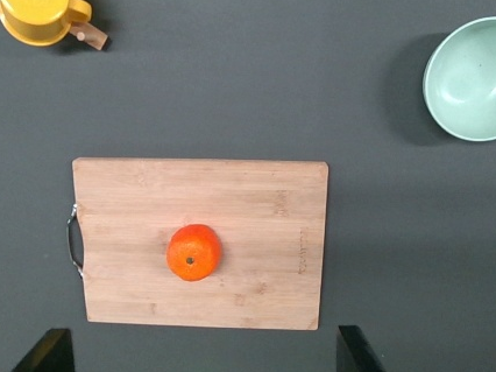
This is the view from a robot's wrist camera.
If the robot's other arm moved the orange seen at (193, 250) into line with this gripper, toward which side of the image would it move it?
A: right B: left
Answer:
A
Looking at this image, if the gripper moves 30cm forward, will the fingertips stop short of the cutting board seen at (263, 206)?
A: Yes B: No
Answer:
A
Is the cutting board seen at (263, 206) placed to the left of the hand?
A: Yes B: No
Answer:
B
